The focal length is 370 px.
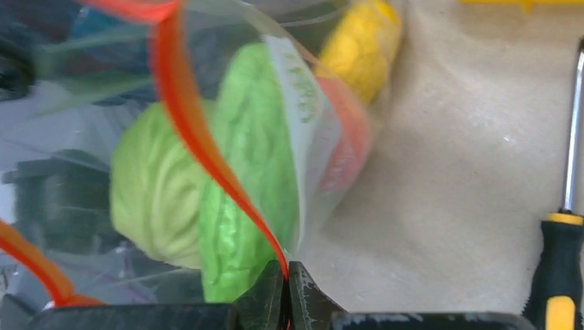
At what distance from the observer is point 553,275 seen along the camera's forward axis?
189 mm

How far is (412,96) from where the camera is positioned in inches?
10.60

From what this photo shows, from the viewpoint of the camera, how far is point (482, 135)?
0.237 m

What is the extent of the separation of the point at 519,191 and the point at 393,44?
123mm

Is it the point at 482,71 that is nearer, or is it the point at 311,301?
the point at 311,301

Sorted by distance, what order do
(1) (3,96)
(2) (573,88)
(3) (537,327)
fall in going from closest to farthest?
(1) (3,96), (3) (537,327), (2) (573,88)

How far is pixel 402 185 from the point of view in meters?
0.266

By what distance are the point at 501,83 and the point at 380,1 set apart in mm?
97

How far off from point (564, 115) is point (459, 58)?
0.240 ft

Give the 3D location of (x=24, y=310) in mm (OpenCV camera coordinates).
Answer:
(-486, 265, 663)

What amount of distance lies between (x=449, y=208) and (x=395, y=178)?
4.3cm

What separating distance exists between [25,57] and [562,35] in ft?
0.865

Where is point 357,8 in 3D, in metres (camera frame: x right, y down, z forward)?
(0.043, -0.103, 0.248)

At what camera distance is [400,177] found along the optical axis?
10.56 inches

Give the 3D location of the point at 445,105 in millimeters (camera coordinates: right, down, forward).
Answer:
(104, -40, 253)

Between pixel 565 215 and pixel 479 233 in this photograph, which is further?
pixel 479 233

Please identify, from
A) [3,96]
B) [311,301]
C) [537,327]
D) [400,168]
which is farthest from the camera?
[400,168]

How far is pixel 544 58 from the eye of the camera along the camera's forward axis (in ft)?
0.722

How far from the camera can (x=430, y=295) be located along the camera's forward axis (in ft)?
0.808

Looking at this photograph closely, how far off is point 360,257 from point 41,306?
0.641m

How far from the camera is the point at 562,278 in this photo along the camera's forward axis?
0.187m

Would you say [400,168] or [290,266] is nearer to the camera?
[290,266]

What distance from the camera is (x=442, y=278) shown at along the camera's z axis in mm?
243
